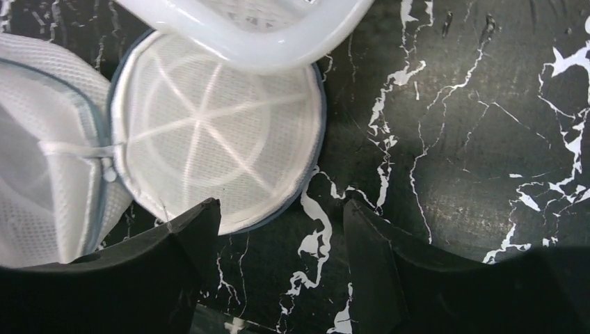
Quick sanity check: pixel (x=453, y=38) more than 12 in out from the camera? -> No
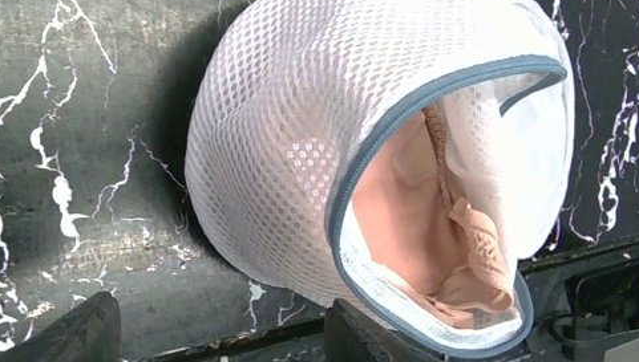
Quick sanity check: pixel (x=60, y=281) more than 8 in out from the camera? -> Yes
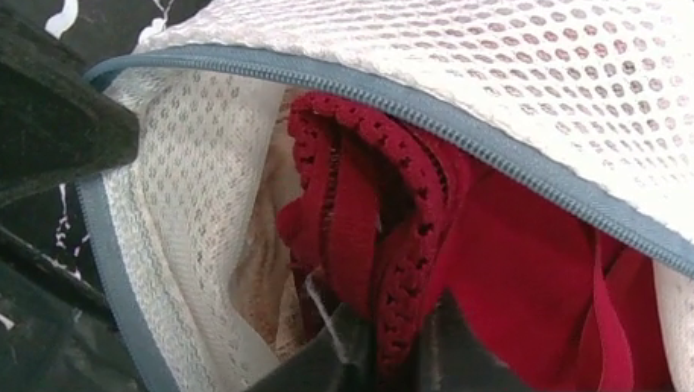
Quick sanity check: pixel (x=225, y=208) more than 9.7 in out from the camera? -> No
